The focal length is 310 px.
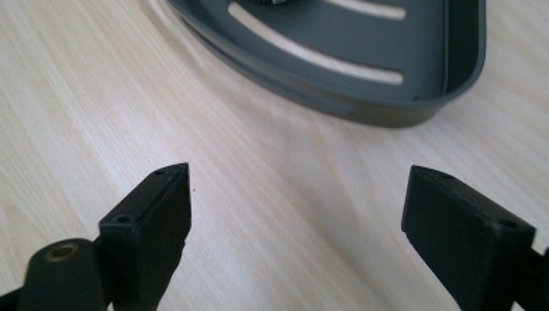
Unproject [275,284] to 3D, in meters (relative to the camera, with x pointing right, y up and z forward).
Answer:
(0.000, -0.073, 0.172)

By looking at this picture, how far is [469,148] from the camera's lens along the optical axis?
0.171m

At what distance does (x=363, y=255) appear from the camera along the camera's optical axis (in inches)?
6.66

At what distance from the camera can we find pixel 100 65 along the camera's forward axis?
0.663 ft

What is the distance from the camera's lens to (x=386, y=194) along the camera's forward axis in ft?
0.566

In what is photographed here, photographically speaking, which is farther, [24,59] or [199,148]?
[24,59]

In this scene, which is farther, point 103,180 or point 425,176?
point 103,180

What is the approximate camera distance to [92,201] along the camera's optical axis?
19.0 cm

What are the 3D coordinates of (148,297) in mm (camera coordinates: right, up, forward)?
(-28, -32, 67)

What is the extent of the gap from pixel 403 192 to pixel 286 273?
80 millimetres

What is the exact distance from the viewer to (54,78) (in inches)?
8.05

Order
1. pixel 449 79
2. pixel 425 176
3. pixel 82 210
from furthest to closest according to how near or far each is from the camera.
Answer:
1. pixel 82 210
2. pixel 449 79
3. pixel 425 176

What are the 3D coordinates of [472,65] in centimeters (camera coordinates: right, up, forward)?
(9.4, 4.3, 14.7)

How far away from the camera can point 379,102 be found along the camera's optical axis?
142mm

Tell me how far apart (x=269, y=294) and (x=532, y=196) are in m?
0.151

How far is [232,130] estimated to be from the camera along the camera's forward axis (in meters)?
0.186

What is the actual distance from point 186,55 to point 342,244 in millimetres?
150

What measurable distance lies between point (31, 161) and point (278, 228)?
0.555 feet

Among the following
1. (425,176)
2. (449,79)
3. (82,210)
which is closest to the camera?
(425,176)

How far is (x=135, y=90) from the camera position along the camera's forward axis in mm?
197

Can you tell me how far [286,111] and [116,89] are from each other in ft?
0.373
